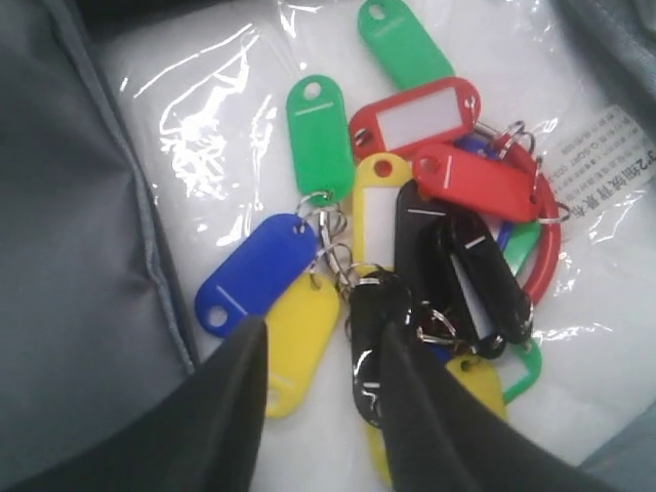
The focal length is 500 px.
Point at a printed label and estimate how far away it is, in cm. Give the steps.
Position in the image: (615, 154)
Endpoints: (578, 132), (624, 198)
Size in the image = √((624 - 578)² + (198 - 132)²) = 80 px
Real size ≈ 2.8 cm
Depth = focal length · real size / size in the image = 500 · 2.8 / 80 = 17.5 cm
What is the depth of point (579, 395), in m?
0.173
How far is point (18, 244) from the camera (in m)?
0.146
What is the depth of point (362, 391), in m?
0.157
